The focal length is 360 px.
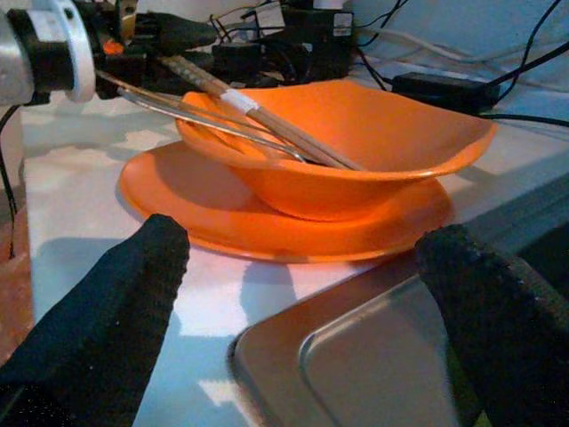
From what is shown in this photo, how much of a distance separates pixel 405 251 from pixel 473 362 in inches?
4.82

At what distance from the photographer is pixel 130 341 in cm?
6.5

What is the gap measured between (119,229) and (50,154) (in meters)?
0.174

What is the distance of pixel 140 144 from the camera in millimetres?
356

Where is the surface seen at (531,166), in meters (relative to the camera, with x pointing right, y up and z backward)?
(0.230, 0.037, -0.328)

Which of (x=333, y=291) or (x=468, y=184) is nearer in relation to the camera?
(x=333, y=291)

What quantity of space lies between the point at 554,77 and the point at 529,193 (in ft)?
0.739

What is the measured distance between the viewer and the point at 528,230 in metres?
0.241

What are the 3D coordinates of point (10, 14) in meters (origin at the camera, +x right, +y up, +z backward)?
(-0.159, 0.111, -0.207)

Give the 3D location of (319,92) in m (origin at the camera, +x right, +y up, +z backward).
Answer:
(0.031, 0.100, -0.311)

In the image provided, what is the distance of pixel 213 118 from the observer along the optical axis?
9.09 inches

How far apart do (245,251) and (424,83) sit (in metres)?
0.411

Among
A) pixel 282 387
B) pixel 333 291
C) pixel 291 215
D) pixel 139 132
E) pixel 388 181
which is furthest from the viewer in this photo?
pixel 139 132

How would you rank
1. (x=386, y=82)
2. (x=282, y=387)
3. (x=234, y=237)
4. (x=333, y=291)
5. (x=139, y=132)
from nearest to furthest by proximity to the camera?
(x=282, y=387)
(x=333, y=291)
(x=234, y=237)
(x=139, y=132)
(x=386, y=82)

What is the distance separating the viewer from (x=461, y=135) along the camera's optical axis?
0.229 metres

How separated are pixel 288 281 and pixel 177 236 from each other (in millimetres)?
105

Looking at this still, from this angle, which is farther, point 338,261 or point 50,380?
point 338,261

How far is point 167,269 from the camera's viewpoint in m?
0.081

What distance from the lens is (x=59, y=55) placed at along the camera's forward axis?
21.2 centimetres

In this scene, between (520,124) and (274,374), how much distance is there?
1.438 ft

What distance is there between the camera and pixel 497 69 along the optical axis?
1.491 feet

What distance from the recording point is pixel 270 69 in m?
0.556
